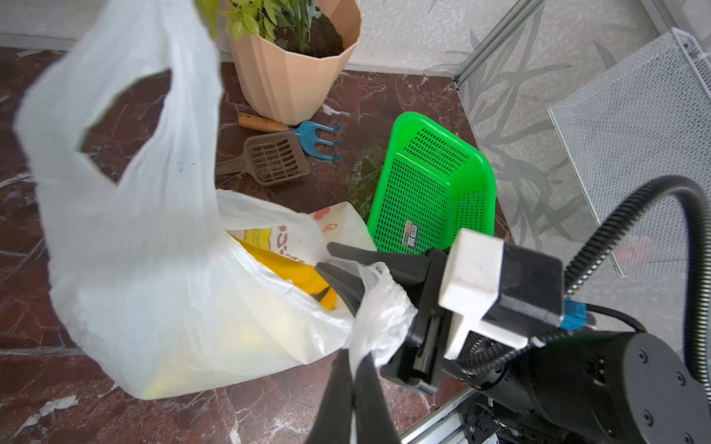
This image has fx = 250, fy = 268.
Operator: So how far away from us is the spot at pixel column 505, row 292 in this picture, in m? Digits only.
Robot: 0.104
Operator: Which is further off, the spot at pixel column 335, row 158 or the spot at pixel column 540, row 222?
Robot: spot at pixel column 540, row 222
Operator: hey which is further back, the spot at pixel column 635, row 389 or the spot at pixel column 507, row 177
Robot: spot at pixel column 507, row 177
